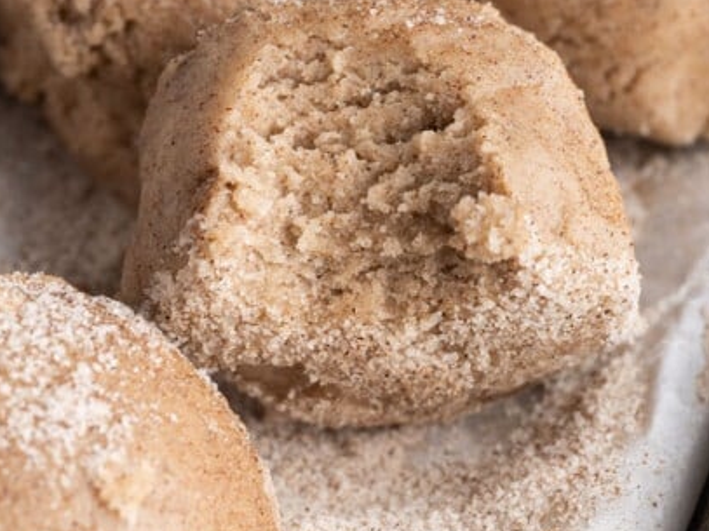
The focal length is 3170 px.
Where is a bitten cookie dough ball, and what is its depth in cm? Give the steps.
Location: (377, 208)
Edges: (143, 157), (633, 262)
Apparent size = sqrt((633 - 143)^2 + (262 - 157)^2) = 501 px
Physical size: about 5.0 cm
Depth = focal length * physical size / apparent size = 3170 * 5.0 / 501 = 31.6 cm
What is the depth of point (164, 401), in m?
0.304
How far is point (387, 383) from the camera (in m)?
0.322
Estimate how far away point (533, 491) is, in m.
0.326
